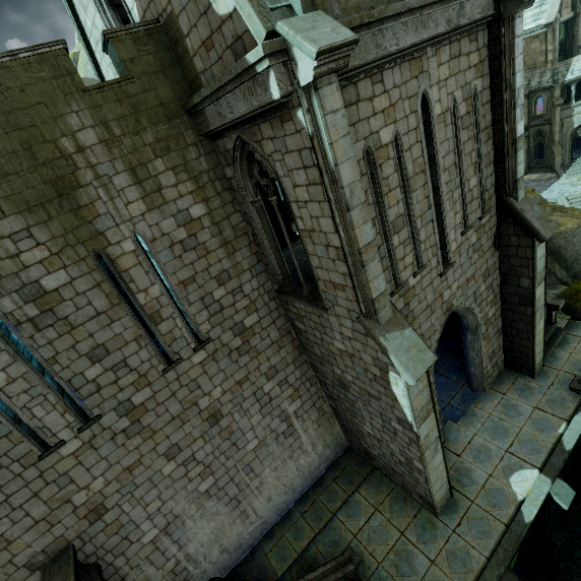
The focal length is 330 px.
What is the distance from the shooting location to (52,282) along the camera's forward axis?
6.81 meters

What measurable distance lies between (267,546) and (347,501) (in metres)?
3.04

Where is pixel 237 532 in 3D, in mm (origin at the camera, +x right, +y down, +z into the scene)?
(-1751, 7849, 10644)

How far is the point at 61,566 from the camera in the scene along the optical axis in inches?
297

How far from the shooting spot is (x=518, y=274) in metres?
11.2

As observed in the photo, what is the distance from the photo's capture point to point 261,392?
1051 centimetres

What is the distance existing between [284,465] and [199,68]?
468 inches

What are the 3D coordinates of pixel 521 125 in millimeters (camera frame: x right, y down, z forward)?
(6446, -4629, 9264)

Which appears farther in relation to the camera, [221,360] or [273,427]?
[273,427]

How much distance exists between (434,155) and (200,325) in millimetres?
7546

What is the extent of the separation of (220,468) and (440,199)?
33.0ft

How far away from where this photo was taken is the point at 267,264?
9.72m

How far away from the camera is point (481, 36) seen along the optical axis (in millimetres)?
8186

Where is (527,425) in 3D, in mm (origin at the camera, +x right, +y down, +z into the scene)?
(8175, 4639, 11666)

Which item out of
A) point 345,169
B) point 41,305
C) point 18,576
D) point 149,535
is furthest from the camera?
point 149,535

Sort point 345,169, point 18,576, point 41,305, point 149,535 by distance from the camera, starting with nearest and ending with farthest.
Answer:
point 345,169 < point 41,305 < point 18,576 < point 149,535

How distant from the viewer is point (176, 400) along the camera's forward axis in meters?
9.01

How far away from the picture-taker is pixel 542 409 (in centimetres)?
1190

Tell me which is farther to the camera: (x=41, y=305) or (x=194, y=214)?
(x=194, y=214)

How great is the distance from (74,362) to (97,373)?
582 millimetres

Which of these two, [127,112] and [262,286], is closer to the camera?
[127,112]

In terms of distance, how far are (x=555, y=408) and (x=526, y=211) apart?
7.04 m

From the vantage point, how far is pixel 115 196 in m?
7.15
